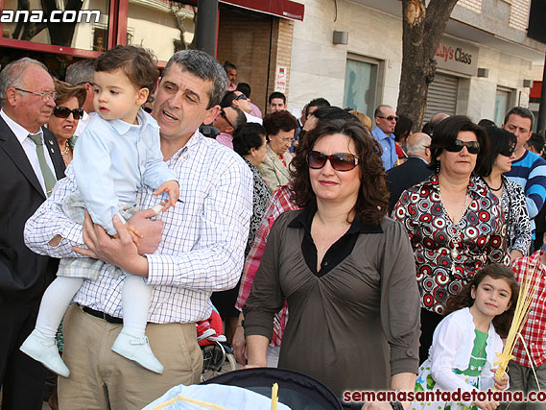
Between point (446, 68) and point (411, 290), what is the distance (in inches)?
854

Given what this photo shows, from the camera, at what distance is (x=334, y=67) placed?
56.1 ft

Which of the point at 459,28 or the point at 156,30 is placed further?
the point at 459,28

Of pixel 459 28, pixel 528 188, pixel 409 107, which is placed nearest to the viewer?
pixel 528 188

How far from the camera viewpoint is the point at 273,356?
13.3 ft

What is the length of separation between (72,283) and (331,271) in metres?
1.13

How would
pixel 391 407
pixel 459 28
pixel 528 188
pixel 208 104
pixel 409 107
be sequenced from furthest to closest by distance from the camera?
pixel 459 28 > pixel 409 107 > pixel 528 188 > pixel 208 104 > pixel 391 407

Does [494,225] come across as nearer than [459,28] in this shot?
Yes

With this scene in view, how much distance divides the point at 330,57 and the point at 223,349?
45.1ft

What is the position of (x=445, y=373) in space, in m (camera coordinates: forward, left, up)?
(4.28, -1.10, -1.07)

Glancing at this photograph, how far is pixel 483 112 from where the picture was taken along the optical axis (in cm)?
2638

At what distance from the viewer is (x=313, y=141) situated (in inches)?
126

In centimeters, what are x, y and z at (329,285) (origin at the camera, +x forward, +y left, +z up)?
(293, -25, -35)

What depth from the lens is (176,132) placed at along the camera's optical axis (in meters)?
3.02

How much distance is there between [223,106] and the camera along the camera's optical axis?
8.49m

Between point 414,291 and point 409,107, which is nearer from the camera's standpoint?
point 414,291

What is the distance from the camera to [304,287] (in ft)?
9.78

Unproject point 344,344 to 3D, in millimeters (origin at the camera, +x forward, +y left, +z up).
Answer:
(2938, -315, -609)

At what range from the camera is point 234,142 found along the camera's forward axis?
269 inches

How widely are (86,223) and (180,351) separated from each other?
67 centimetres

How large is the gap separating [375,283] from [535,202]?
15.3 feet

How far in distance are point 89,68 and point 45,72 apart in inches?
74.1

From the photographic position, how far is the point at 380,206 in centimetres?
305
